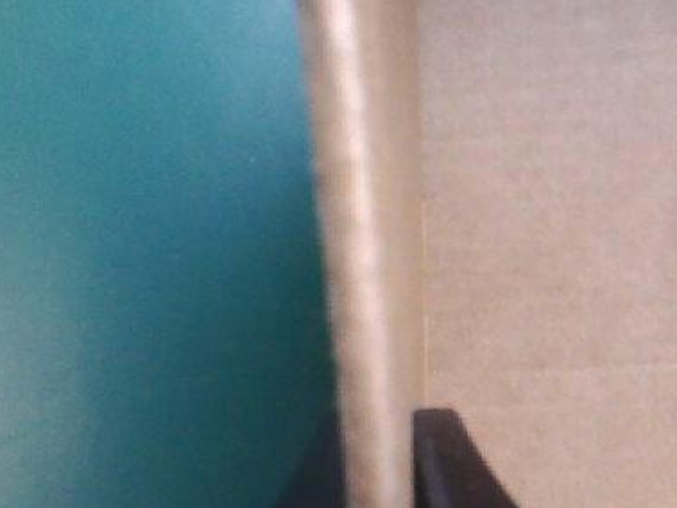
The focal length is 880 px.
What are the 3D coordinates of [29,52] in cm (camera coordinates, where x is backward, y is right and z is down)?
(-22.3, -7.6, -5.0)

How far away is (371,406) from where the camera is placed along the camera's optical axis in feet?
0.291

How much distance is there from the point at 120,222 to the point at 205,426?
56mm

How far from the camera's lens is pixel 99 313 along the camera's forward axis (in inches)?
8.98

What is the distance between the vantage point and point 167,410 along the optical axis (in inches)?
9.03

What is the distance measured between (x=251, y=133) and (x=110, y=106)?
3.5 cm

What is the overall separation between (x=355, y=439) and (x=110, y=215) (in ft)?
0.498

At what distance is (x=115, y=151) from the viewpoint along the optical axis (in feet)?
0.735

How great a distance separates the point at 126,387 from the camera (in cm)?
22.9

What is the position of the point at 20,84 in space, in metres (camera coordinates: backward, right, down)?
(-0.223, -0.078, -0.042)

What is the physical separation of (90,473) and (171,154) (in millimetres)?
84

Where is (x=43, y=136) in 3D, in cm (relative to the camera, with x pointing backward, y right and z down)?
(-22.4, -7.3, -2.9)

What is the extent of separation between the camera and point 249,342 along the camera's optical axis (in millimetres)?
228

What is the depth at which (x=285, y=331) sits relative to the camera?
0.227 m

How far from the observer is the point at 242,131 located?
8.78 inches

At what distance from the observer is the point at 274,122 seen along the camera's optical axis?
22.3 cm

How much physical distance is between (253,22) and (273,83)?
16 millimetres
